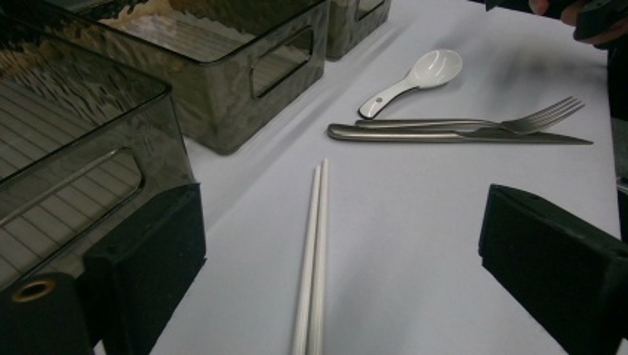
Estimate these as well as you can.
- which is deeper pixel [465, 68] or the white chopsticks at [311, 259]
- Pixel [465, 68].
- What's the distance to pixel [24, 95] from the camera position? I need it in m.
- 0.279 meters.
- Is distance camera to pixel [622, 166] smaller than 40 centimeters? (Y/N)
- Y.
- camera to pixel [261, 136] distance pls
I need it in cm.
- 26.3 centimeters.
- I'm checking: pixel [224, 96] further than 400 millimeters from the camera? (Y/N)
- N.
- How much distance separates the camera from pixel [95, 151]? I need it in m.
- 0.148 meters.
